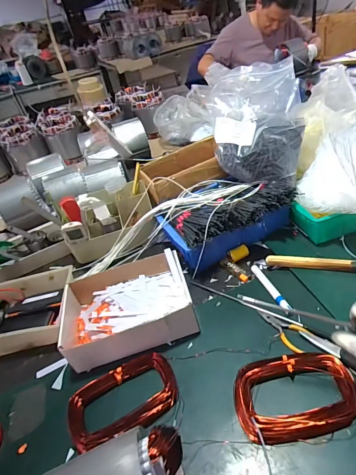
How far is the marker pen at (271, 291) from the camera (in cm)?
67.0
